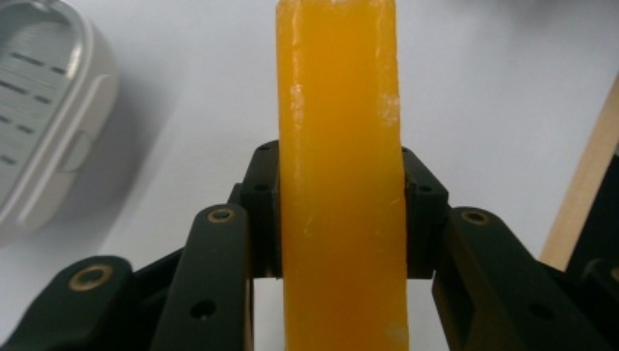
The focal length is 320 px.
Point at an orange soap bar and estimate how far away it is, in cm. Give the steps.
Pixel: (340, 149)
Edges: (281, 176), (404, 174)
Size in the image = sqrt((404 - 281)**2 + (176 - 174)**2) = 123 px
Actual size ~ 3.2 cm
Distance = focal length * actual size / size in the image = 320 * 3.2 / 123 = 8.3 cm
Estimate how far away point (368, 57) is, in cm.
8.3
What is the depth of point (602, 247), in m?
0.198
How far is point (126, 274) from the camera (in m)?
0.061
